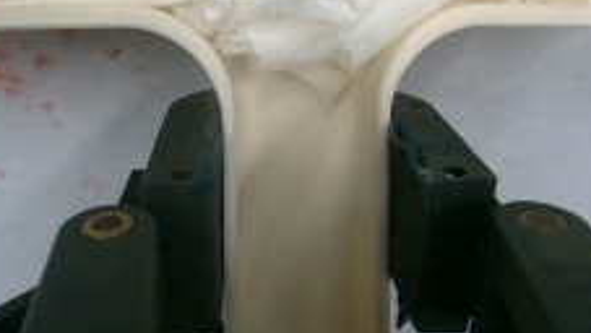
> Compute the depth of pixel (11, 167) in camera coordinates. (Unit: millimetres) A rough figure will do. Return JSON.
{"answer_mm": 106}
> Can you tell how far pixel (482, 323) is from the camera? (Unit: millimetres) A rough figure will do. Return JSON.
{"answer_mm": 64}
> Compared with pixel (144, 258), is pixel (482, 149) closer to the camera? Return JSON.
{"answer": false}
> Would you say pixel (35, 32) or pixel (206, 55) is farther from the camera? Return JSON.
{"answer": "pixel (35, 32)"}
